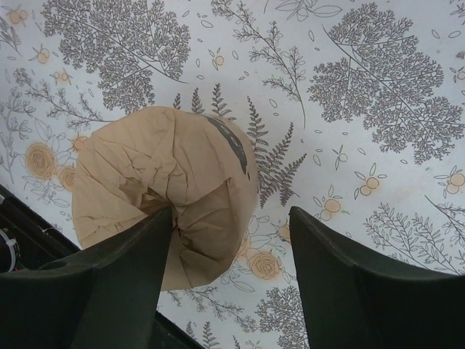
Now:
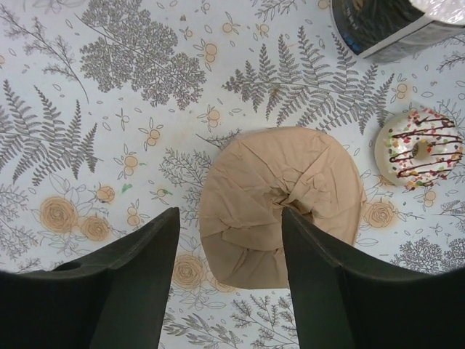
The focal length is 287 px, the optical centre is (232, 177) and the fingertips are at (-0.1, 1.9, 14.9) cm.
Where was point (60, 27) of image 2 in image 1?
[299, 38]
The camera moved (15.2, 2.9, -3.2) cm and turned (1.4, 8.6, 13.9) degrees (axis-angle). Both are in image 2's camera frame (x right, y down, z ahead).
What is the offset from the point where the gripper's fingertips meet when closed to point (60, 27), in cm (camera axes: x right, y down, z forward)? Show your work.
Match in image 1: (299, 38)
Lens distortion: small
Corrected for the turn = (299, 38) rotated by (-1.4, -8.6, -13.9) degrees = (221, 42)
Parallax in x = 221 - 60 = 161 px
Pixels from centre = 221 - 232 = -11 px
Depth = (focal length * move right - pixels from centre * move ahead) / parallax = (287 * 15.2 - (-11) * (-3.2)) / 161 = (4362.4 - 35.2) / 161 = 4327.2 / 161 = 26.9 cm
Right of the camera ~ -16.5 cm
Down from the camera ~ -14.3 cm
Offset = (right, down, depth) - fingertips = (-16.5, -14.3, 26.9) - (-0.1, 1.9, 14.9) = (-16.4, -16.2, 12.0) cm
Between the fingers? no
